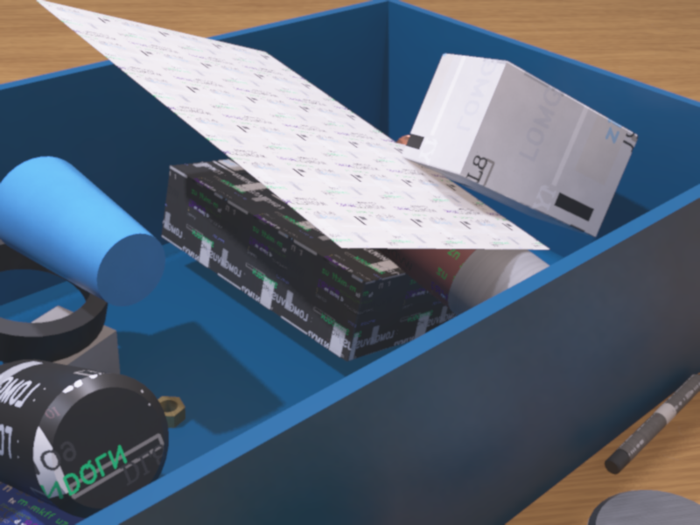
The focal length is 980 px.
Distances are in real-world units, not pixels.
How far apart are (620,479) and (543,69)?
345mm

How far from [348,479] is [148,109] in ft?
1.38

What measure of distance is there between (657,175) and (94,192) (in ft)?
1.39

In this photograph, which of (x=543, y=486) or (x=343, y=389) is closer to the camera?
(x=343, y=389)

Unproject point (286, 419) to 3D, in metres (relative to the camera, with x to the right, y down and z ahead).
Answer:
(-0.025, 0.062, 0.388)

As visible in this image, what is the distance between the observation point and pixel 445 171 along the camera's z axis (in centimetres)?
63.1

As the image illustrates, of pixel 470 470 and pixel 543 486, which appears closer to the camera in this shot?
pixel 470 470

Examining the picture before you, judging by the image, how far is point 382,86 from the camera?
0.94m

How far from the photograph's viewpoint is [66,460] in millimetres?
444

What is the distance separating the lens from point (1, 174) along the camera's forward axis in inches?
27.26

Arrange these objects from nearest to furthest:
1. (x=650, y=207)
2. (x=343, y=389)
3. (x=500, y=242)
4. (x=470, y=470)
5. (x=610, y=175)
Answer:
(x=343, y=389) < (x=470, y=470) < (x=500, y=242) < (x=610, y=175) < (x=650, y=207)

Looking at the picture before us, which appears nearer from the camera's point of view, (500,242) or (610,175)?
(500,242)

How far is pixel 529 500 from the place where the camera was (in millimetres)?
589

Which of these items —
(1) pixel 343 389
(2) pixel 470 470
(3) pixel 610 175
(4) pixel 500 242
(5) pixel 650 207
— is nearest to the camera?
(1) pixel 343 389

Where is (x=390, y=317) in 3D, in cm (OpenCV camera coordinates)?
(2.7, 3.7, 66.0)

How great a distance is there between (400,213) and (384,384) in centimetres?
15.7

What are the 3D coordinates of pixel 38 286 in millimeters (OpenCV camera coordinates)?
(-240, 19, 755)

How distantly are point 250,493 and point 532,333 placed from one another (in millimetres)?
184

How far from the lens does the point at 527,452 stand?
55.7 cm

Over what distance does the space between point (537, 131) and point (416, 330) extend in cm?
16.2

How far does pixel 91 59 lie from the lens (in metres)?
1.21

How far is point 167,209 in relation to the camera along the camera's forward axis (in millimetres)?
763

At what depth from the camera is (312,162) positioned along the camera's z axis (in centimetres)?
56.7
